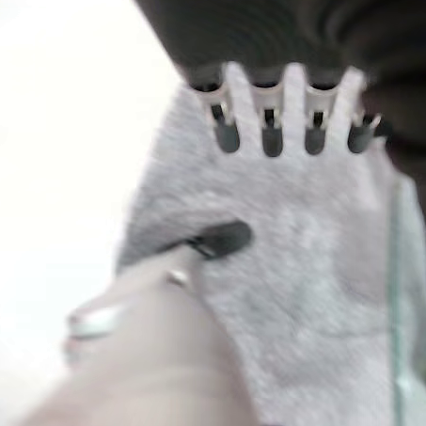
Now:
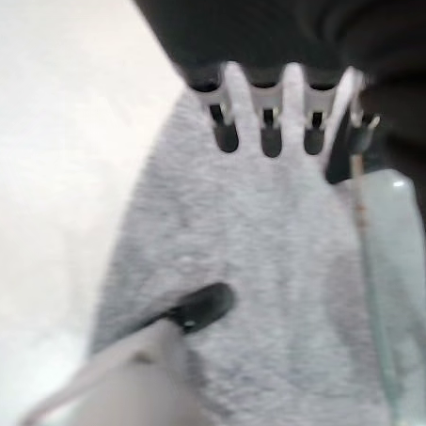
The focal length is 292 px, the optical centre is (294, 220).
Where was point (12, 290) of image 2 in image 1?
[48, 197]
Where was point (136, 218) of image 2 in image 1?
[165, 146]
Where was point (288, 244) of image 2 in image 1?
[307, 195]
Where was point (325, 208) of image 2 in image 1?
[349, 164]
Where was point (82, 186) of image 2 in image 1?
[115, 106]
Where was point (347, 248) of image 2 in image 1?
[362, 208]
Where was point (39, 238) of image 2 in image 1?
[74, 152]
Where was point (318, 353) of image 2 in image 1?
[320, 296]
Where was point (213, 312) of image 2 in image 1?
[231, 246]
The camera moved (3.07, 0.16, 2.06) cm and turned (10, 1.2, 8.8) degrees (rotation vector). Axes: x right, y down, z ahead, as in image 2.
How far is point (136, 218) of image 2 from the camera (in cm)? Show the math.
In image 1: (165, 146)
Lens distortion: small
Without the rotation = (165, 146) rotated by (-10, -1.2, -8.8) degrees = (155, 218)
Shift in x = 155 - 136 = 19 px
Pixels from centre = 155 - 294 = -139 px
Depth = (focal length * move right - pixels from centre * move ahead) / shift = (292 * 3.07 - (-139) * 2.06) / 19 = (896.44 - (-286.34)) / 19 = 1182.78 / 19 = 62.3 cm
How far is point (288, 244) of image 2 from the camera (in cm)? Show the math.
In image 1: (307, 195)
Lens distortion: small
Without the rotation = (307, 195) rotated by (-10, -1.2, -8.8) degrees = (301, 245)
Shift in x = 301 - 288 = 13 px
Pixels from centre = 301 - 294 = 7 px
Depth = (focal length * move right - pixels from centre * move ahead) / shift = (292 * 3.07 - 7 * 2.06) / 13 = (896.44 - 14.42) / 13 = 882.02 / 13 = 67.8 cm
